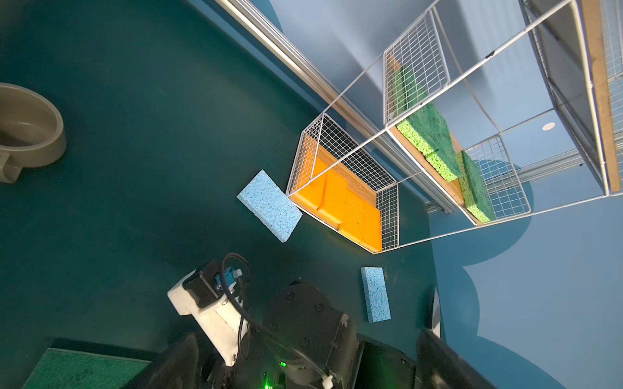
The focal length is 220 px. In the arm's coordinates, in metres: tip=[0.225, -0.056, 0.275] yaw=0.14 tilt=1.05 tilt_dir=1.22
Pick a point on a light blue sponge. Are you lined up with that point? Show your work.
Light blue sponge: at (262, 196)
Going straight down, the gripper lands at: (180, 315)
Offset right in the image ≈ 0.093 m
Offset up in the image ≈ 0.180 m
Image right, in the arm's axes = (cos(yaw), sin(yaw)) = (cos(0.14), sin(0.14)) = (0.990, 0.140)
Image up, in the arm's axes = (-sin(yaw), cos(yaw)) = (-0.140, 0.990)
Move = offset right × image right + offset up × image up = 0.093 × (0.990, 0.140) + 0.180 × (-0.140, 0.990) = (0.067, 0.191) m
Goal = tip + move = (0.225, -0.056) + (0.067, 0.191) = (0.292, 0.135) m
Length of the move = √(0.067² + 0.191²) = 0.202 m
Lined up (within 0.02 m)? 0.202 ≥ 0.02, so no
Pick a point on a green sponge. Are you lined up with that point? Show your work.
Green sponge: at (472, 184)
Going straight down, the gripper lands at: (180, 315)
Offset right in the image ≈ 0.363 m
Offset up in the image ≈ 0.190 m
Image right, in the arm's axes = (cos(yaw), sin(yaw)) = (cos(0.14), sin(0.14)) = (0.990, 0.140)
Image up, in the arm's axes = (-sin(yaw), cos(yaw)) = (-0.140, 0.990)
Move = offset right × image right + offset up × image up = 0.363 × (0.990, 0.140) + 0.190 × (-0.140, 0.990) = (0.333, 0.239) m
Goal = tip + move = (0.225, -0.056) + (0.333, 0.239) = (0.558, 0.183) m
Length of the move = √(0.333² + 0.239²) = 0.410 m
Lined up (within 0.02 m)? 0.410 ≥ 0.02, so no
